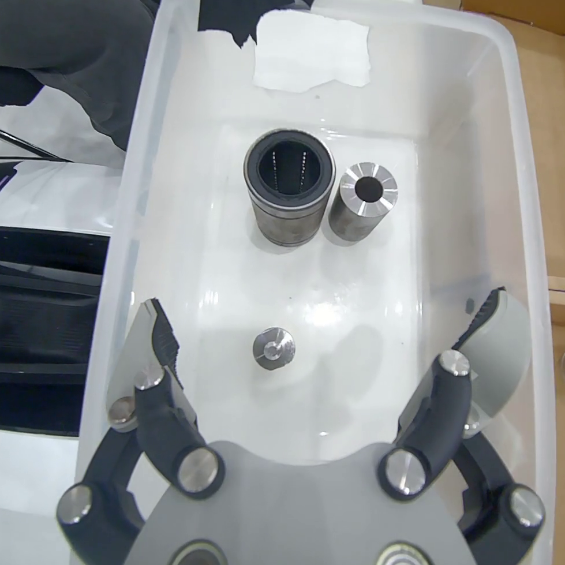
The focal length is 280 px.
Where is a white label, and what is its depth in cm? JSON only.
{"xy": [311, 54], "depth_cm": 17.2}
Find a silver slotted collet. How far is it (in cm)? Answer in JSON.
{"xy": [363, 201], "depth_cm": 17.5}
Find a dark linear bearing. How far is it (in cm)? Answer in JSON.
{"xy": [289, 184], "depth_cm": 18.5}
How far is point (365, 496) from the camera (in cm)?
5.4
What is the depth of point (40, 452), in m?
0.370
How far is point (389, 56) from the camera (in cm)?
17.0
